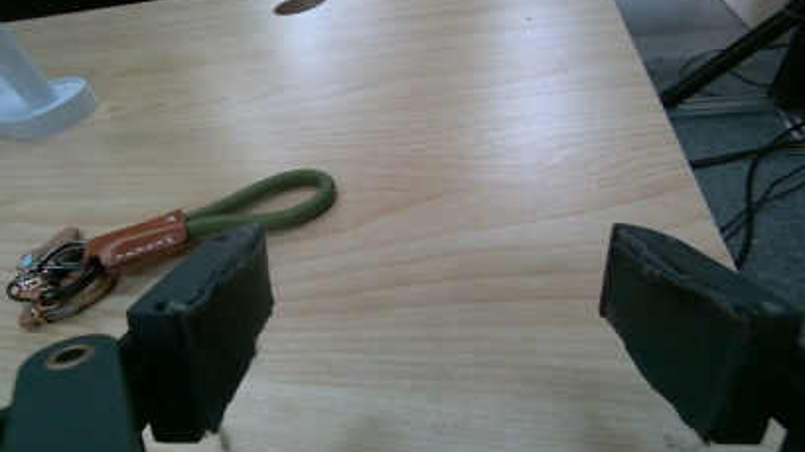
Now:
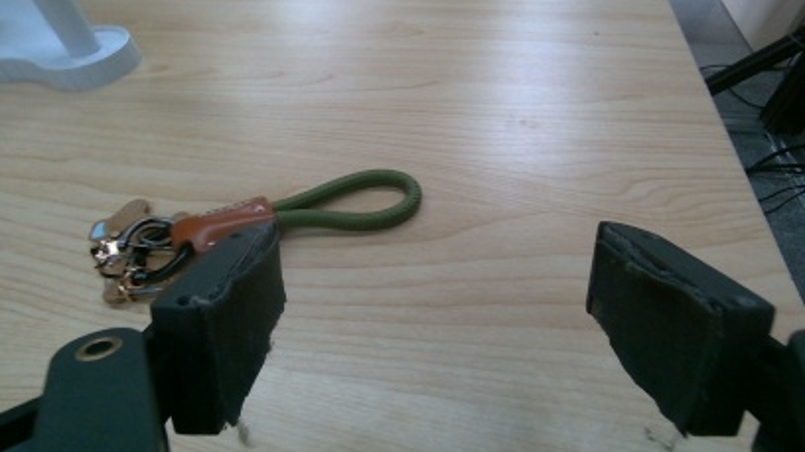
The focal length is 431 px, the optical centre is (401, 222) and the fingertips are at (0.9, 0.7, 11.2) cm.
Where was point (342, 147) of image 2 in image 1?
[268, 155]
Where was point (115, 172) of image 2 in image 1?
[56, 207]
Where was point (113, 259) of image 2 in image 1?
[33, 284]
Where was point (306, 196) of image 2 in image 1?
[221, 203]
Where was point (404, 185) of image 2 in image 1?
[317, 182]
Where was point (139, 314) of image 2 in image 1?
[53, 335]
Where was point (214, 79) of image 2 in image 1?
[161, 112]
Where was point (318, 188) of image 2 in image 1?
[233, 195]
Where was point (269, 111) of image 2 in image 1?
[206, 133]
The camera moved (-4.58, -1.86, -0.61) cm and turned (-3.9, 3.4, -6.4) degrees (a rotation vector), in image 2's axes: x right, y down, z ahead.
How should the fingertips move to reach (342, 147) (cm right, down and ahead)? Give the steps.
In image 1: (268, 155)
Lens distortion: small
With the camera's turn undone = (268, 155) rotated by (3.9, -3.4, 6.4) degrees = (248, 107)
Parallax in x = 248 − 342 = -94 px
Pixels from centre = 248 − 401 = -153 px
Depth = (focal length × move right − pixels from centre × move ahead) / parallax = (431 × (-4.58) − (-153) × (-0.61)) / (-94) = (-1973.98 − 93.33) / (-94) = -2067.31 / (-94) = 22.0 cm
Right of the camera = (x − centre x) × depth / focal length = (342 − 401) × 22.0 / 431 = -3.0 cm
Down from the camera = (y − centre y) × depth / focal length = (147 − 222) × 22.0 / 431 = -3.8 cm
From the fingertips = (right, down, depth) − fingertips = (-3.0, -3.8, 22.0) − (0.9, 0.7, 11.2) = (-3.9, -4.5, 10.8) cm
Is that point where the fingertips would close? no
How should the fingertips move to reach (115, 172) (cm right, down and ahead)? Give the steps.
In image 1: (56, 207)
Lens distortion: small
With the camera's turn undone = (56, 207) rotated by (3.9, -3.4, 6.4) degrees = (15, 134)
Parallax in x = 15 − 115 = -100 px
Pixels from centre = 15 − 401 = -386 px
Depth = (focal length × move right − pixels from centre × move ahead) / parallax = (431 × (-4.58) − (-386) × (-0.61)) / (-100) = (-1973.98 − 235.46) / (-100) = -2209.44 / (-100) = 22.1 cm
Right of the camera ≈ -14.9 cm
Down from the camera ≈ -2.6 cm
From the fingertips = (right, down, depth) − fingertips = (-14.9, -2.6, 22.1) − (0.9, 0.7, 11.2) = (-15.8, -3.3, 10.9) cm
Is that point where the fingertips would close? no
